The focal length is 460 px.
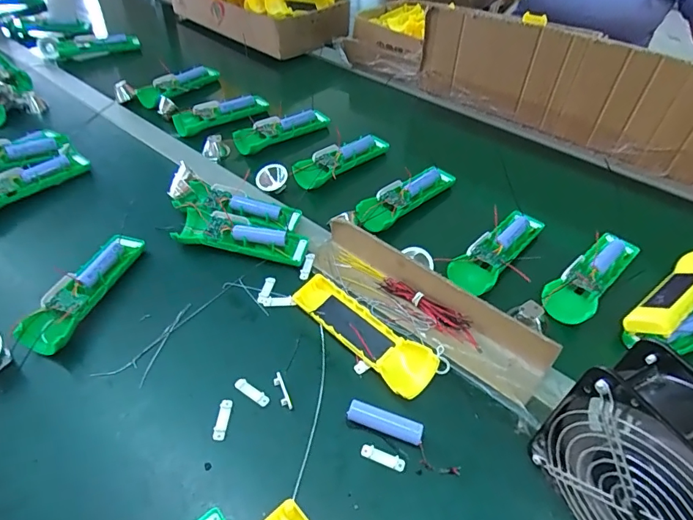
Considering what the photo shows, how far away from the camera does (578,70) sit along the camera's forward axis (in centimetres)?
72.3

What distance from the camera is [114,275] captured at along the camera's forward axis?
518mm

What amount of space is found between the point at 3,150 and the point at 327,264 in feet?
1.736

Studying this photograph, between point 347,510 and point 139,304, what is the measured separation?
32.1 cm

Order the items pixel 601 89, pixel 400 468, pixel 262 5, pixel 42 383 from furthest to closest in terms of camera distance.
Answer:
pixel 262 5 > pixel 601 89 > pixel 42 383 > pixel 400 468

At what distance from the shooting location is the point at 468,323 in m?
0.495

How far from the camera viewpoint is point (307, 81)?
1058 mm

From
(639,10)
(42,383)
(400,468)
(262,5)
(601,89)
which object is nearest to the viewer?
(400,468)

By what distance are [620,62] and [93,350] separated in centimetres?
78.7

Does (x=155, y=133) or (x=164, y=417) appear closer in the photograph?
(x=164, y=417)

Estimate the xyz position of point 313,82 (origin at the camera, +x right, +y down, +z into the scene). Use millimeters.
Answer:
(-79, -410, 1064)

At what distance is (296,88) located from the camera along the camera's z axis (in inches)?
42.26

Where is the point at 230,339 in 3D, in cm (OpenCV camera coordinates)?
(-12.7, 8.5, 49.4)

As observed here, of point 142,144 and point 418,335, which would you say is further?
point 142,144

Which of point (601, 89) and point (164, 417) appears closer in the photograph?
point (164, 417)

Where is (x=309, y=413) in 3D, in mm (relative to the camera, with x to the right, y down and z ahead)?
(-36, 143, 433)

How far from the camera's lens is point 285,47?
1.059m

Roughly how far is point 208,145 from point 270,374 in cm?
43.0

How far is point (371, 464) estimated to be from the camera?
40.5cm

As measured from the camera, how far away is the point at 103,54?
1052mm

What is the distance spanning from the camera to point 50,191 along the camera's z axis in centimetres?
65.9

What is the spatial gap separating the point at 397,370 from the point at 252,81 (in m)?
0.848

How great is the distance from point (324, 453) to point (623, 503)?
0.221 meters
